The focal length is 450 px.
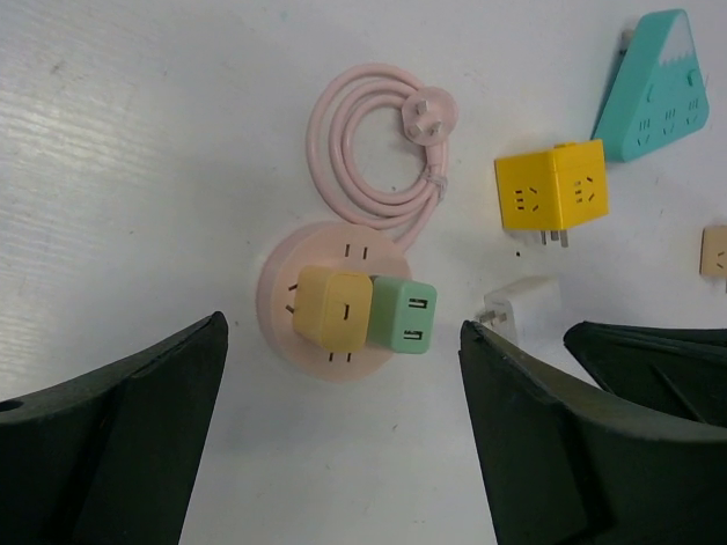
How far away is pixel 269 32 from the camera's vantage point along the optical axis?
27.1cm

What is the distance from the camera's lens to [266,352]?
291 millimetres

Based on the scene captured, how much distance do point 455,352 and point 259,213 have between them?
0.631 feet

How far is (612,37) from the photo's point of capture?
1.390 feet

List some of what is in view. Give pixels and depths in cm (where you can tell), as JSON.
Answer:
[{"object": "yellow cube", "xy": [551, 193], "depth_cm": 32.8}, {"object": "mint-green plug", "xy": [403, 316], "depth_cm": 24.9}, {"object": "round pink socket", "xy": [339, 244], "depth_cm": 27.7}, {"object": "coiled pink cord", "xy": [374, 145]}, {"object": "white block", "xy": [522, 309], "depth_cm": 35.6}]

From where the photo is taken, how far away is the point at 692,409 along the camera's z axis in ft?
0.63

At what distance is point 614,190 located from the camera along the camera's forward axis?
447 millimetres

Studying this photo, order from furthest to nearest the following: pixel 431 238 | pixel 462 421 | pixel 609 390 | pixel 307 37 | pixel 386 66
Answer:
pixel 462 421, pixel 431 238, pixel 386 66, pixel 307 37, pixel 609 390

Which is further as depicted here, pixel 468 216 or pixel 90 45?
pixel 468 216

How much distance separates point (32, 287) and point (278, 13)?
20.7 cm

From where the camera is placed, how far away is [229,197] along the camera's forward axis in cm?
27.0

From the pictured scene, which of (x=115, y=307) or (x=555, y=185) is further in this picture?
(x=555, y=185)

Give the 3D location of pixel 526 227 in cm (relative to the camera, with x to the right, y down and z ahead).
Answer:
(12.8, -3.5, 35.7)

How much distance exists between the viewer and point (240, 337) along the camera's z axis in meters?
0.28

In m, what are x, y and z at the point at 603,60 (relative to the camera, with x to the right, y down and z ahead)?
(0.224, -0.198, 0.421)

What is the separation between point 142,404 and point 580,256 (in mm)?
425

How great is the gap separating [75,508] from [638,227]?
52.8cm

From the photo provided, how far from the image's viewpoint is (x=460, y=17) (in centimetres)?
33.8
